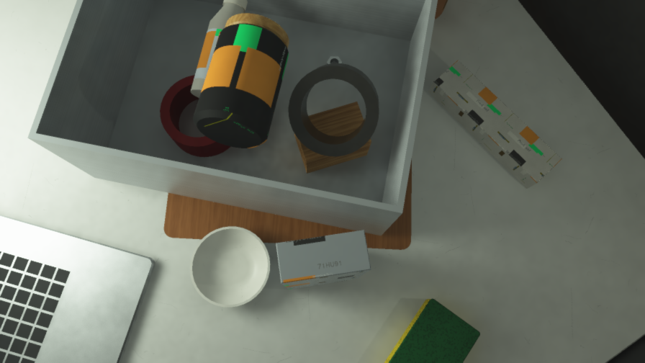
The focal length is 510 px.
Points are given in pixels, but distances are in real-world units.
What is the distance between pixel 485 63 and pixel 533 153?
16.0 centimetres

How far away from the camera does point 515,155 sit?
682 millimetres

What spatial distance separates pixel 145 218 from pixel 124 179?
6.0cm

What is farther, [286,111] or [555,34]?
[555,34]

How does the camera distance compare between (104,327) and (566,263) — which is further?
(566,263)

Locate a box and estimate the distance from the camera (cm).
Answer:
(323, 259), 51.2 cm

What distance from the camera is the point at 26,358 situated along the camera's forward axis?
63.4cm

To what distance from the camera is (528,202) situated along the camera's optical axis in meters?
0.705

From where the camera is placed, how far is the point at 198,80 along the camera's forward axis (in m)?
0.636

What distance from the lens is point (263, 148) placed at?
71.3 centimetres

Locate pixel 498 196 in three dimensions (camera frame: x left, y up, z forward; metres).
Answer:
(-0.243, -0.021, 0.706)

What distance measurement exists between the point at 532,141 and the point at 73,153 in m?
0.571

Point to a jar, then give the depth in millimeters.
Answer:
[243, 81], 553 millimeters

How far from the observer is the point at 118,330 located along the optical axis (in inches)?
25.34

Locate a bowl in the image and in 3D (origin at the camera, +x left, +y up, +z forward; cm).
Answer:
(229, 266), at (12.2, -11.2, 67.2)

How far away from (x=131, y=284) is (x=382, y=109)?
41.3 centimetres

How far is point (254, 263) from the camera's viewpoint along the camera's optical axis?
2.208ft

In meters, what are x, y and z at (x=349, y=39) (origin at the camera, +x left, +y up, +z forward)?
(-0.040, 0.210, 0.756)

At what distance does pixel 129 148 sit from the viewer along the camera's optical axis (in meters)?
0.710

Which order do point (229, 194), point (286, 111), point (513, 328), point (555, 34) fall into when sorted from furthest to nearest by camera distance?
point (555, 34), point (286, 111), point (513, 328), point (229, 194)
